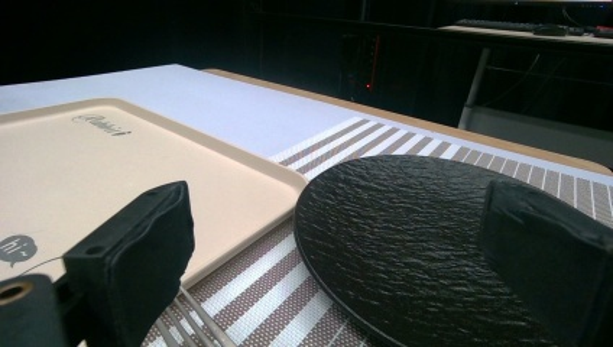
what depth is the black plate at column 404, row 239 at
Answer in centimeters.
21.5 centimeters.
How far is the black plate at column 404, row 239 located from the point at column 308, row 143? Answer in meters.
0.186 meters.
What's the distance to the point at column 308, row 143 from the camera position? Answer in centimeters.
37.0 centimeters.
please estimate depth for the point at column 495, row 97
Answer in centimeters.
152.0 centimeters.
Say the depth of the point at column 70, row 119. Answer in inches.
15.4 inches.
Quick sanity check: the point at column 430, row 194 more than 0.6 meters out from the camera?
No.
